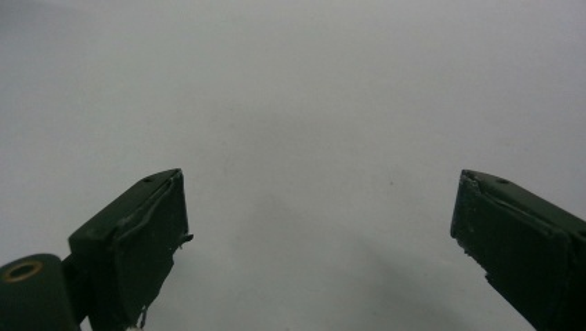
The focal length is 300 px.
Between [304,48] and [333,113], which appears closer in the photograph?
[333,113]

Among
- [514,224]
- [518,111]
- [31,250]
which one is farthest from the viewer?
[518,111]

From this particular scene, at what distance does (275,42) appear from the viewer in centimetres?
20.0

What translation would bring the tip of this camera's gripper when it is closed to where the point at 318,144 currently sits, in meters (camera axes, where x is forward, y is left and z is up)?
(0.043, -0.005, 0.017)

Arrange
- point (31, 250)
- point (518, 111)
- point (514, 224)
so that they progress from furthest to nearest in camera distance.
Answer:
point (518, 111) > point (31, 250) > point (514, 224)

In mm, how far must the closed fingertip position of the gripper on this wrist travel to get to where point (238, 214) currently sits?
42

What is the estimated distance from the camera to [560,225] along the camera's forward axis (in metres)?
0.061

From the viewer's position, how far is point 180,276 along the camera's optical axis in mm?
118

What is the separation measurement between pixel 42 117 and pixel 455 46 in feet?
0.846

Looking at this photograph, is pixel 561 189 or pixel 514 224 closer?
pixel 514 224

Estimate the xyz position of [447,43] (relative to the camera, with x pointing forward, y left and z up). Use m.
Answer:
(0.210, -0.109, 0.086)

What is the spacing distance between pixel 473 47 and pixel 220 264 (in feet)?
0.713

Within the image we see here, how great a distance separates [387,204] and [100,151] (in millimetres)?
141

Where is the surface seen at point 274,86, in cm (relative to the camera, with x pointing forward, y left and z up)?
(17.7, 1.1, 4.7)

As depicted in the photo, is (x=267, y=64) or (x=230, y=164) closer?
(x=230, y=164)

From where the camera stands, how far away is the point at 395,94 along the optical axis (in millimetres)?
179

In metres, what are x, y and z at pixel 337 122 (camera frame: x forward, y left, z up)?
(0.165, -0.025, 0.024)

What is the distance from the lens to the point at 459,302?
118mm

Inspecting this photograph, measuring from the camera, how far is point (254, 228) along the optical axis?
13.0 cm

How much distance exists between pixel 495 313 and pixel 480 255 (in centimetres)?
5.7

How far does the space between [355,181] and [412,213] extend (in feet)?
0.096

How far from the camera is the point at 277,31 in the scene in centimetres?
20.8

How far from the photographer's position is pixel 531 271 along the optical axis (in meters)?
0.065

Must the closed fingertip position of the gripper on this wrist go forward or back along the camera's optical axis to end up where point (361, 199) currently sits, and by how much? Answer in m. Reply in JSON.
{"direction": "forward", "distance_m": 0.028}

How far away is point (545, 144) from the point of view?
0.165 meters

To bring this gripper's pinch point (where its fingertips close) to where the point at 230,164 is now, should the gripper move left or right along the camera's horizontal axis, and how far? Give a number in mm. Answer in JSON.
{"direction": "left", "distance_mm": 39}

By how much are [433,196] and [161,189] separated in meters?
0.121
